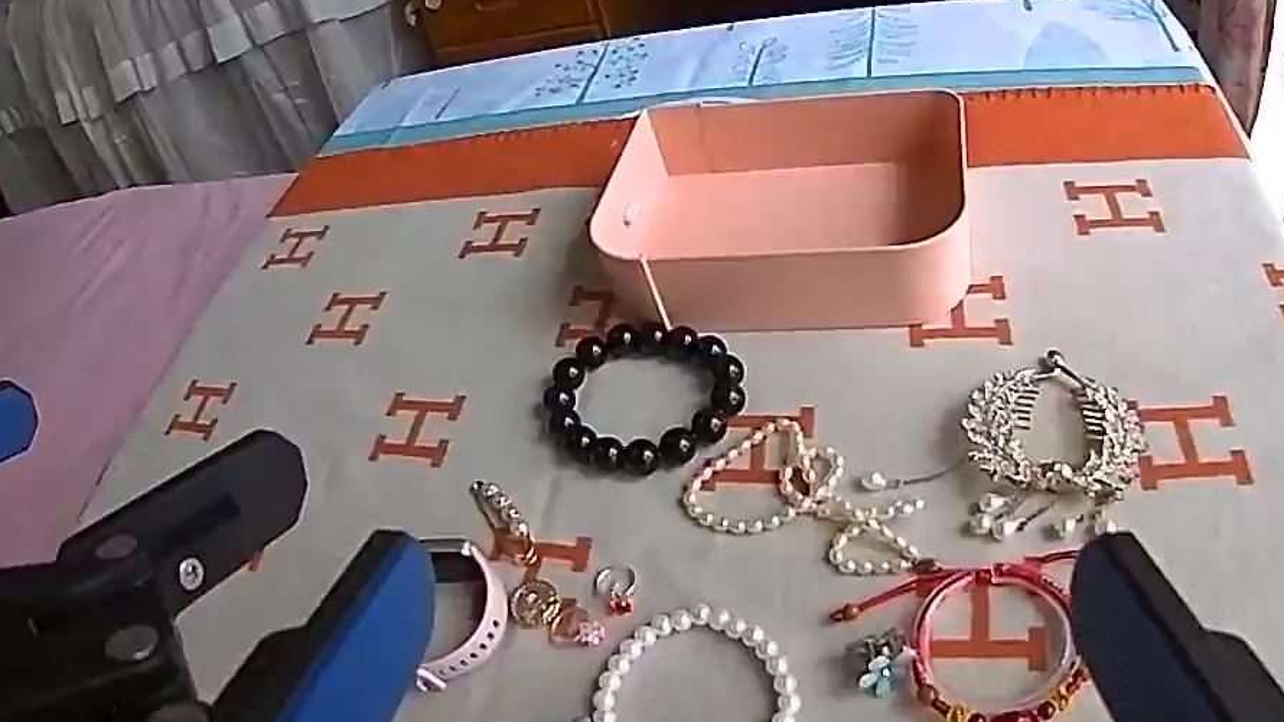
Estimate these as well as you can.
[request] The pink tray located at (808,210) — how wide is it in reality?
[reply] 18.7 cm.
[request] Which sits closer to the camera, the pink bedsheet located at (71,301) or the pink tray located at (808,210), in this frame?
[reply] The pink tray.
